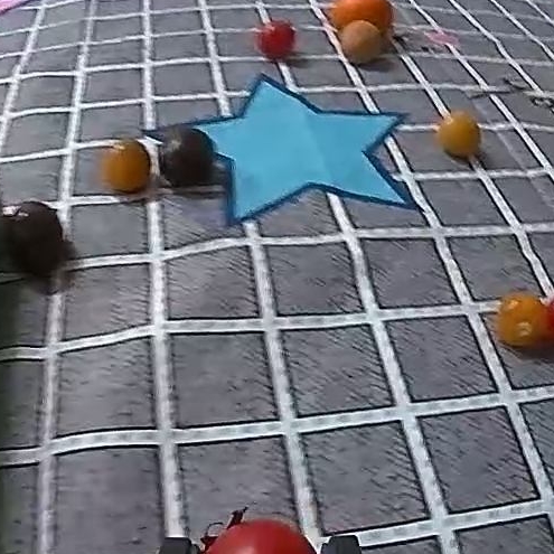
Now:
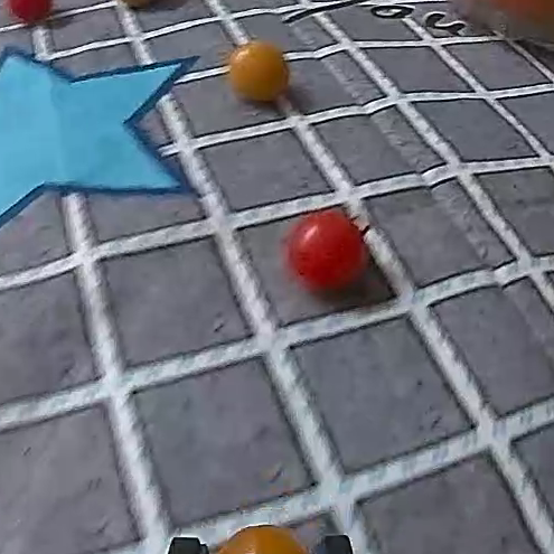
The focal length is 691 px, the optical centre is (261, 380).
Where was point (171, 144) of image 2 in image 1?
[398, 174]
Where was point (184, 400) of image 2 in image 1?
[418, 331]
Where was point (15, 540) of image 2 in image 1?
[309, 394]
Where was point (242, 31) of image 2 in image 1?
[440, 100]
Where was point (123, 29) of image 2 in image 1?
[350, 80]
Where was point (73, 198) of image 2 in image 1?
[334, 196]
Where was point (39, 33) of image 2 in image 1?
[283, 68]
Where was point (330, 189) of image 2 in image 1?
[506, 223]
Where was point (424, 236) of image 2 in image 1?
out of view
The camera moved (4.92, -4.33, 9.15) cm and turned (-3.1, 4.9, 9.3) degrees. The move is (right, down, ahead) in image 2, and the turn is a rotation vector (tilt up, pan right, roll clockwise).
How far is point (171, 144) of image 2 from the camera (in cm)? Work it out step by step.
In image 1: (398, 174)
Lens distortion: too large to triangulate
Estimated depth: about 21.4 cm
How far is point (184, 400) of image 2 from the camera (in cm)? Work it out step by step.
In image 1: (418, 331)
Lens distortion: small
Corrected for the turn = (418, 331) rotated by (3.1, -4.9, -9.3) degrees = (345, 275)
Disparity in x = 345 - 184 = 161 px
Pixels from centre = 345 - 261 = 84 px
Depth = (focal length * move right - pixels from centre * move ahead) / disparity = (691 * 4.92 - 84 * 9.15) / 161 = (3399.72 - 768.6) / 161 = 2631.12 / 161 = 16.3 cm
